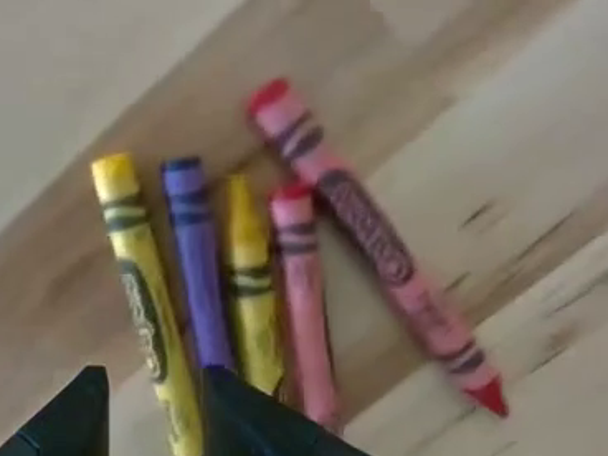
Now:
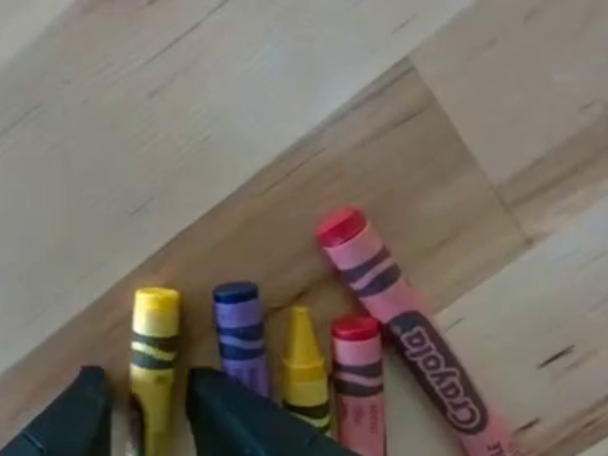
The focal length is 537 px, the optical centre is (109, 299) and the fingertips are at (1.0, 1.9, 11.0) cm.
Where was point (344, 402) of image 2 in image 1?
[283, 262]
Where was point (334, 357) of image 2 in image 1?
[272, 221]
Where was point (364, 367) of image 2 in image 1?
[298, 226]
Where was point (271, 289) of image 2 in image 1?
[214, 161]
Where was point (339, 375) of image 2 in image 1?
[277, 238]
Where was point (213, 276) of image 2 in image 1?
[159, 147]
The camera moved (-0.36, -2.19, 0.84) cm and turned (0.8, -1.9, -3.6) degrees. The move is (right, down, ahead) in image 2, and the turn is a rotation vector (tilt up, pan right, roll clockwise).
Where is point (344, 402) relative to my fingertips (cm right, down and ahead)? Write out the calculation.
Match in image 1: (283, 262)
Lens distortion: small
With the camera's turn undone = (283, 262) rotated by (-0.8, 1.9, 3.6) degrees = (305, 281)
Disparity in y = 281 - 402 = -121 px
Pixels from centre = 281 - 299 = -18 px
Depth = (focal length × move down - pixels from centre × move ahead) / disparity = (537 × (-2.19) - (-18) × 0.84) / (-121) = (-1176.03 - (-15.12)) / (-121) = -1160.91 / (-121) = 9.6 cm
Right of the camera = (x - centre x) × depth / focal length = (344 - 109) × 9.6 / 537 = 4.2 cm
Down from the camera = (y - centre y) × depth / focal length = (402 - 299) × 9.6 / 537 = 1.8 cm
From the fingertips = (right, down, depth) - fingertips = (4.2, 1.8, 9.6) - (1.0, 1.9, 11.0) = (3.2, -0.1, -1.4) cm
Between the fingers? maybe
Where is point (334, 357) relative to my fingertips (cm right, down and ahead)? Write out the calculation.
Match in image 1: (272, 221)
Lens distortion: small
With the camera's turn undone = (272, 221) rotated by (-0.8, 1.9, 3.6) degrees = (296, 239)
Disparity in y = 239 - 357 = -118 px
Pixels from centre = 239 - 299 = -60 px
Depth = (focal length × move down - pixels from centre × move ahead) / disparity = (537 × (-2.19) - (-60) × 0.84) / (-118) = (-1176.03 - (-50.4)) / (-118) = -1125.63 / (-118) = 9.5 cm
Right of the camera = (x - centre x) × depth / focal length = (334 - 109) × 9.5 / 537 = 4.0 cm
Down from the camera = (y - centre y) × depth / focal length = (357 - 299) × 9.5 / 537 = 1.0 cm
From the fingertips = (right, down, depth) - fingertips = (4.0, 1.0, 9.5) - (1.0, 1.9, 11.0) = (3.0, -0.9, -1.5) cm
Between the fingers? maybe
